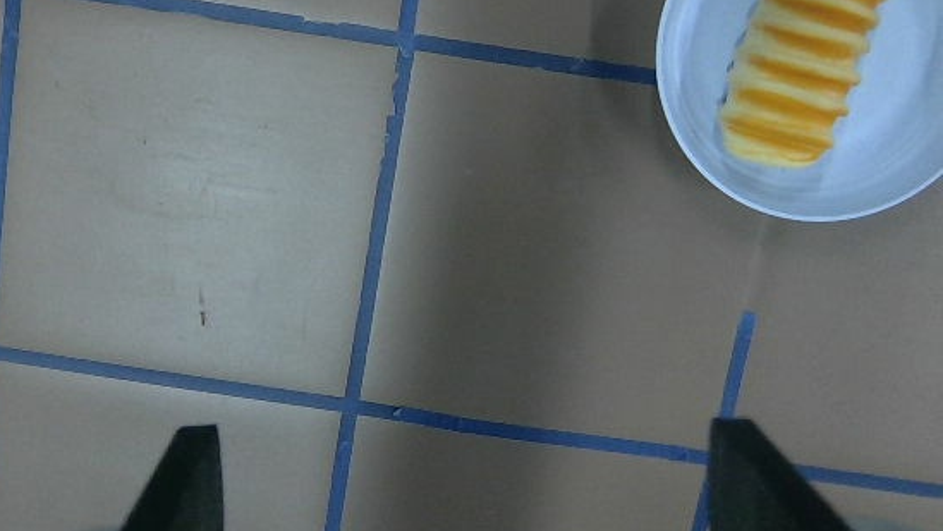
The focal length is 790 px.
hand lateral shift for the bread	Right: 20.4 cm.
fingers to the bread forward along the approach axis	28.4 cm.
